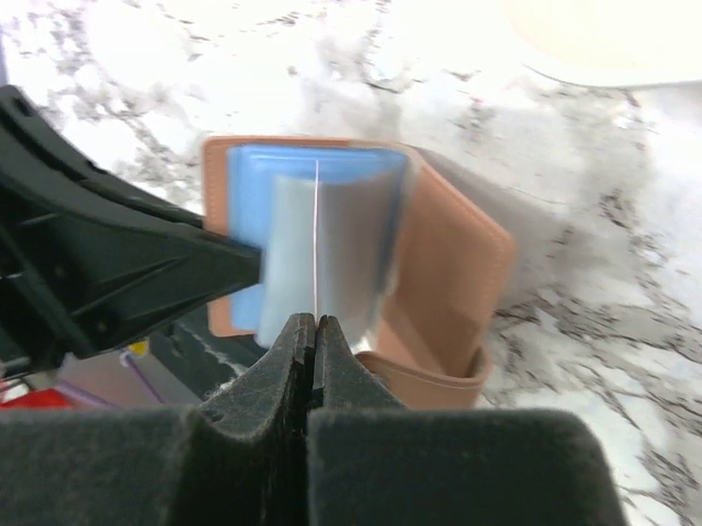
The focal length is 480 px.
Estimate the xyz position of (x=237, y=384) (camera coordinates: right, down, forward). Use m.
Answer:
(-0.022, 0.023, 0.091)

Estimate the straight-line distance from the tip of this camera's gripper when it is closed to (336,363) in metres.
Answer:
0.048

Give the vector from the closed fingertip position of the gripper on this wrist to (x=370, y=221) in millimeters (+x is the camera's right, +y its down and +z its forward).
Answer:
(18, -36, 46)

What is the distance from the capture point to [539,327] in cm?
19.4

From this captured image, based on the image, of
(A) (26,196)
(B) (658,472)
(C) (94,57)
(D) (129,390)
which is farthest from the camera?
(D) (129,390)

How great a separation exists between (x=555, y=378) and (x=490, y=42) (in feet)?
0.437

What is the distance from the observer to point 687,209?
15.2 centimetres

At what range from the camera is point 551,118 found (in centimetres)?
17.0

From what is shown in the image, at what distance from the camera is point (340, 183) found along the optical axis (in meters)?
0.180

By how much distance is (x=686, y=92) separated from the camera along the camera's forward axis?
0.144m

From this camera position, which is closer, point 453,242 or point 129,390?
point 453,242

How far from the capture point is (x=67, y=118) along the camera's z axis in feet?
1.442

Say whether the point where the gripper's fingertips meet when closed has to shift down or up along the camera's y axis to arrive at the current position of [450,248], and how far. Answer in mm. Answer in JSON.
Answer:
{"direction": "up", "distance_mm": 25}

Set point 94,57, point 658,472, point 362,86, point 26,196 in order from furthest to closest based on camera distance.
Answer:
point 94,57 > point 362,86 > point 658,472 > point 26,196

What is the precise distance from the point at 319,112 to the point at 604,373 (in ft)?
0.563

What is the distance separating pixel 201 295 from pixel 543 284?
141mm

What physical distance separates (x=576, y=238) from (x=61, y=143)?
20.0 centimetres

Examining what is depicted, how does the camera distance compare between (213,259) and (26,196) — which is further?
(213,259)

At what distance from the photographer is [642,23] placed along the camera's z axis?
0.482ft

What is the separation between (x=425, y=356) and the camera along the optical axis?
0.653ft

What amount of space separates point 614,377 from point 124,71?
1.209 feet

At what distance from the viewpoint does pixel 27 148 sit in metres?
0.169

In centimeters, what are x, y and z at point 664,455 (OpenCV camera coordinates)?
(11.4, 7.0, 17.5)

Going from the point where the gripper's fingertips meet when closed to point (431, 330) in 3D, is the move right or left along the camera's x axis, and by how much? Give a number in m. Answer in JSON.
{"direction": "right", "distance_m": 0.043}

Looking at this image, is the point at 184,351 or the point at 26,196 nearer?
the point at 26,196

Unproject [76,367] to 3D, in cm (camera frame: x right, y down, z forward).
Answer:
(-36.7, 14.0, 61.9)

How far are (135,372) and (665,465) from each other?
453 millimetres
